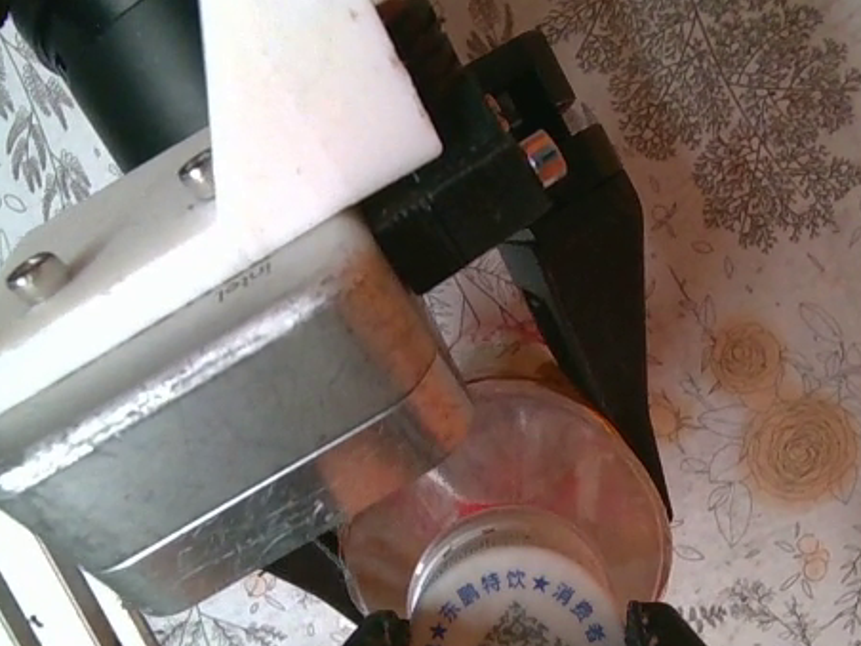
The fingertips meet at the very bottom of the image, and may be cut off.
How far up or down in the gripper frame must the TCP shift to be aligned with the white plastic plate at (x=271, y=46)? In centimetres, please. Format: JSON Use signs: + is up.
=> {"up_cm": 7.0}
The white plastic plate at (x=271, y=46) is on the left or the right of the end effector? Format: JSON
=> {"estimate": "left"}
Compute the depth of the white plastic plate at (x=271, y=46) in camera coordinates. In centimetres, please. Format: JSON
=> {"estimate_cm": 6.0}
